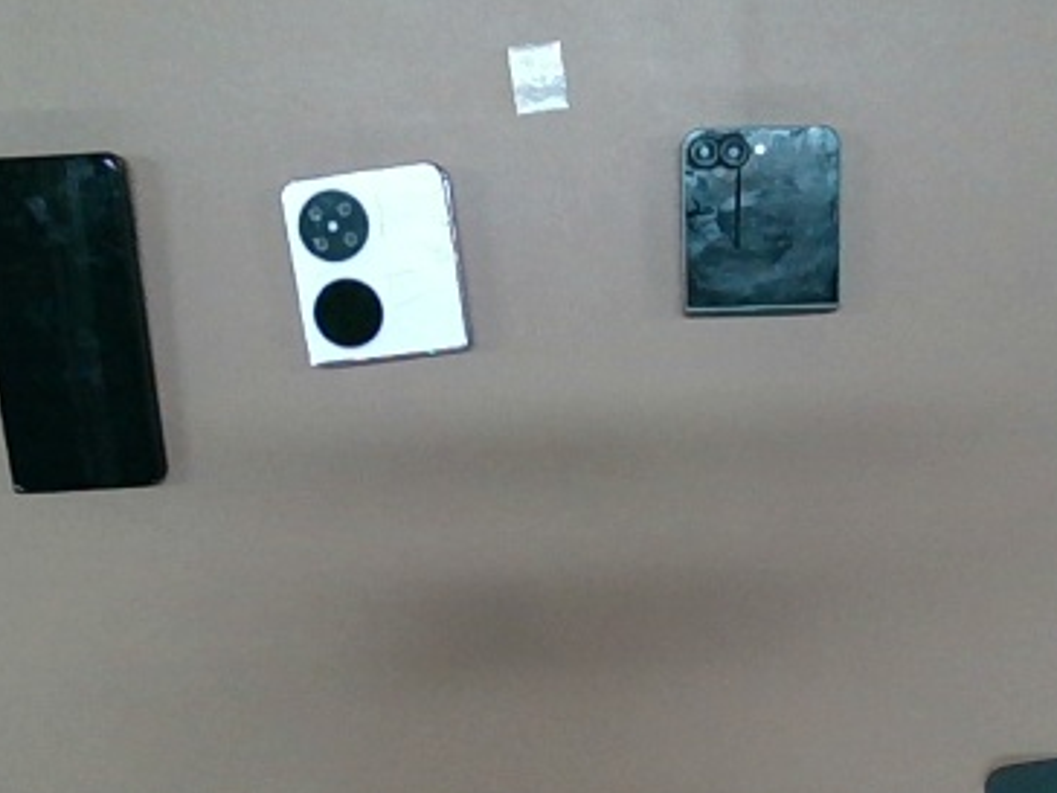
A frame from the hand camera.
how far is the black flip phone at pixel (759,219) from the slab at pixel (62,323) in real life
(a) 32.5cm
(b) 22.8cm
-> a
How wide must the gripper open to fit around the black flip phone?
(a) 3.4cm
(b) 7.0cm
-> b
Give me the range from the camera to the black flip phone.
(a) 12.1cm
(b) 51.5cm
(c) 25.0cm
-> b
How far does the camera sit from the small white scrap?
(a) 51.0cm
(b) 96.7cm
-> a
